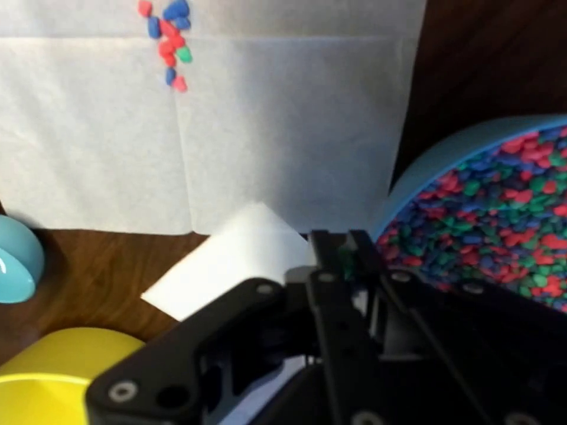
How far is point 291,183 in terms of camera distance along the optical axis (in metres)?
0.256

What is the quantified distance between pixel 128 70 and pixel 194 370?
175mm

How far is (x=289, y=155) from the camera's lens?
24.5 cm

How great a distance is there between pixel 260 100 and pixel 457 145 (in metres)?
0.098

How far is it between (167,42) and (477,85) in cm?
15.6

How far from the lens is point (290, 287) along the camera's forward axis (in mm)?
131

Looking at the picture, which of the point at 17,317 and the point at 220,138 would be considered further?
the point at 17,317

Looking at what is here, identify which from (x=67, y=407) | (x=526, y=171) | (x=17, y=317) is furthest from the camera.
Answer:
(x=67, y=407)

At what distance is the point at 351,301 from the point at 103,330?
0.269m

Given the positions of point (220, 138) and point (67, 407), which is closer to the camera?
point (220, 138)

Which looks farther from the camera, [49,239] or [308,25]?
[49,239]

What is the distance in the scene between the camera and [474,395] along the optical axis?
77mm

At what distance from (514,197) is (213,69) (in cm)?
15.8

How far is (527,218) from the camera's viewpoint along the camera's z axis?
23.0 centimetres

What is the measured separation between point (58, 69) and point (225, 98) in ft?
0.283

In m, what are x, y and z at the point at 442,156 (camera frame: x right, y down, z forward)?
(0.070, -0.025, 0.198)

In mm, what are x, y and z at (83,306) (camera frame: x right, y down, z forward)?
(-150, 71, 316)

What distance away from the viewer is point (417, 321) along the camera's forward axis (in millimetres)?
101

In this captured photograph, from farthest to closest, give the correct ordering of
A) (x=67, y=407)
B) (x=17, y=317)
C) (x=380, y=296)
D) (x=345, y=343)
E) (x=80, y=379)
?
(x=67, y=407)
(x=17, y=317)
(x=80, y=379)
(x=380, y=296)
(x=345, y=343)

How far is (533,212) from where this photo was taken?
0.226 metres

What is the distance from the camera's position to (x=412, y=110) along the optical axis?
23.3 centimetres

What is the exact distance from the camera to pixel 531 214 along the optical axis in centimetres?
22.9

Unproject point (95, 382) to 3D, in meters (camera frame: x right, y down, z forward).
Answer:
(-0.037, 0.034, 0.084)
